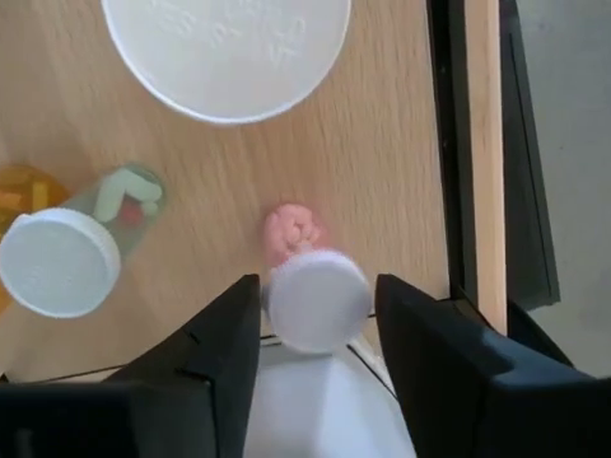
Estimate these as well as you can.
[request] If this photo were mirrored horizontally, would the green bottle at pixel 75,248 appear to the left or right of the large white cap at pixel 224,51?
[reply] Right.
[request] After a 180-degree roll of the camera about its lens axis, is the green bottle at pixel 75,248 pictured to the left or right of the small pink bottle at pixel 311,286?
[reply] Right.
